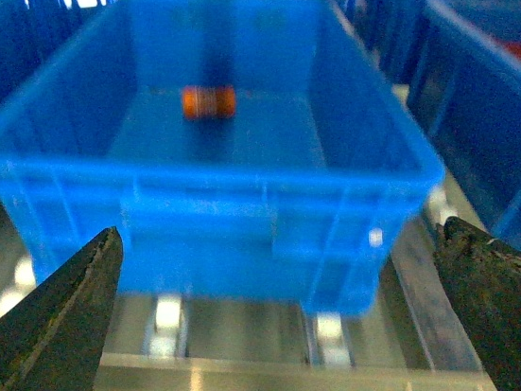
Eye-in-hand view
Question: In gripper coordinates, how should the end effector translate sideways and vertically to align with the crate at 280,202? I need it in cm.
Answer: 2.6 cm to the right, 7.2 cm down

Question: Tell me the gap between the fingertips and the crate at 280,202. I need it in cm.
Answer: 15.0 cm

